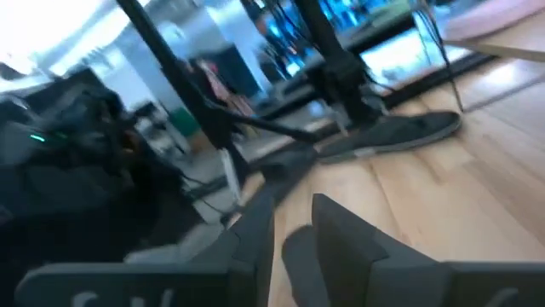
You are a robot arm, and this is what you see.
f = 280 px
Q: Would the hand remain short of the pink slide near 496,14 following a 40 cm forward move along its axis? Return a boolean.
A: False
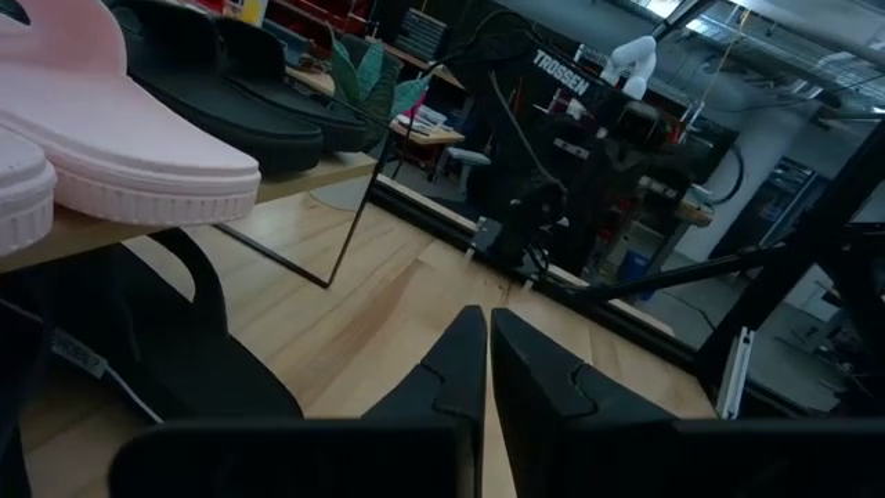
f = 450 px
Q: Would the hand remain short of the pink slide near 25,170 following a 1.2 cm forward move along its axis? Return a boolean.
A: True
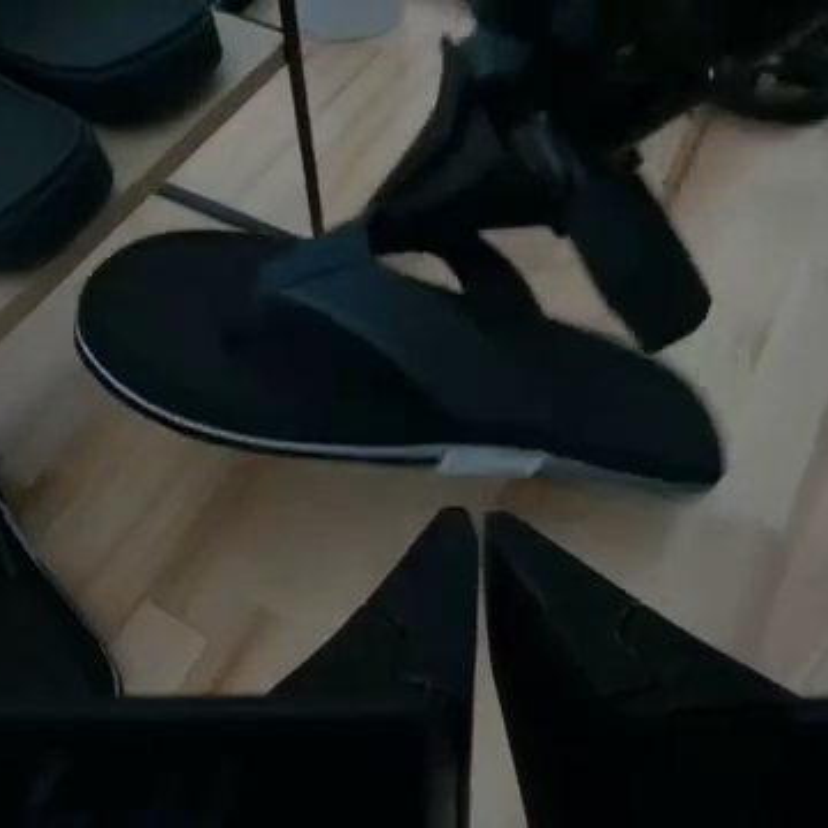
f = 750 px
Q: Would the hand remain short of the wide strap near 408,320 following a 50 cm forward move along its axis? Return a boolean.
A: False
